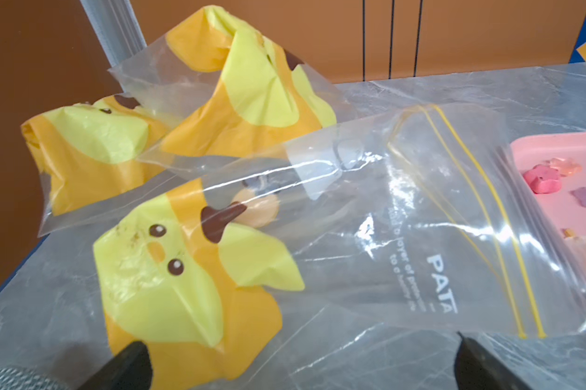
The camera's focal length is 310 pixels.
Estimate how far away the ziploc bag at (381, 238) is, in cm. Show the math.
Physical size ≈ 17.8 cm
Opposite edges: (100, 282), (541, 213)
Apparent size = sqrt((541 - 100)^2 + (282 - 213)^2) = 446 px
Depth = focal length * physical size / apparent size = 310 * 17.8 / 446 = 12.4 cm
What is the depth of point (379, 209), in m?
0.127
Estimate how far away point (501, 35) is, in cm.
41.9
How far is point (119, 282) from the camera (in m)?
0.137
